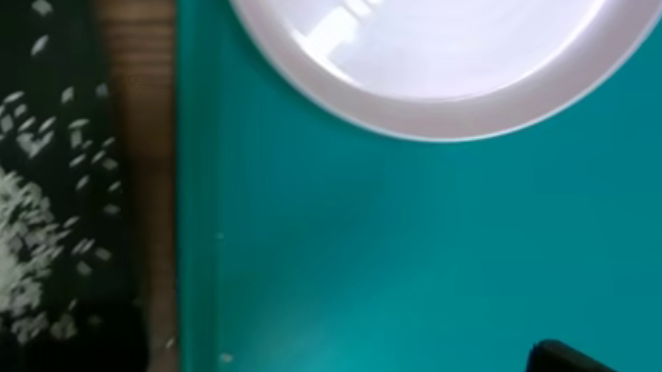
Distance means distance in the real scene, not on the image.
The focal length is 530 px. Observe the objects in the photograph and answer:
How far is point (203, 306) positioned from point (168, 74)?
4.24 inches

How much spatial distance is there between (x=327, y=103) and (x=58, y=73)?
0.377 feet

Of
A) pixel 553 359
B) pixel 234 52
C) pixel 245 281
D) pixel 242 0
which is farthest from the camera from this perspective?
pixel 245 281

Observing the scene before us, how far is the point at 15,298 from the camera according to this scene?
230 mm

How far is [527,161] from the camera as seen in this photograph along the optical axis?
9.82 inches

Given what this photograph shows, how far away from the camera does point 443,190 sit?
24.7cm

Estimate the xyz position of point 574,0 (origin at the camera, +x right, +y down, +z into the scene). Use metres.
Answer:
(0.101, -0.078, 0.229)

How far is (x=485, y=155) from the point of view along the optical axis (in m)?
0.25

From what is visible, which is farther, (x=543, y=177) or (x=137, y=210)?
(x=543, y=177)

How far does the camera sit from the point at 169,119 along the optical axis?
224 mm

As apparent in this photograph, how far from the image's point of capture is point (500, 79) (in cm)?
23.3

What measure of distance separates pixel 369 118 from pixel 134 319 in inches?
5.69

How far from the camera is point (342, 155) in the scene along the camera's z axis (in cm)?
23.6

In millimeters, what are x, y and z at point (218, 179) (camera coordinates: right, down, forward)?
(-51, -3, 230)

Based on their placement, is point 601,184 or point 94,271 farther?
point 601,184

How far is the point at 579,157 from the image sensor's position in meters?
0.25

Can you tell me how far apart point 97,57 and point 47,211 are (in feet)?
0.24

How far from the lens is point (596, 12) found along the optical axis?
0.23 meters

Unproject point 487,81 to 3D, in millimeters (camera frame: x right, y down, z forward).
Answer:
(67, -45, 233)

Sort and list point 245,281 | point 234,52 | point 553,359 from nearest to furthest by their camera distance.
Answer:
point 553,359 → point 234,52 → point 245,281

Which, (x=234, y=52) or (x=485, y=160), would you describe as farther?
(x=485, y=160)

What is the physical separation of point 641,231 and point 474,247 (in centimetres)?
8.2

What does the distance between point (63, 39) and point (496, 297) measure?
23.1 cm
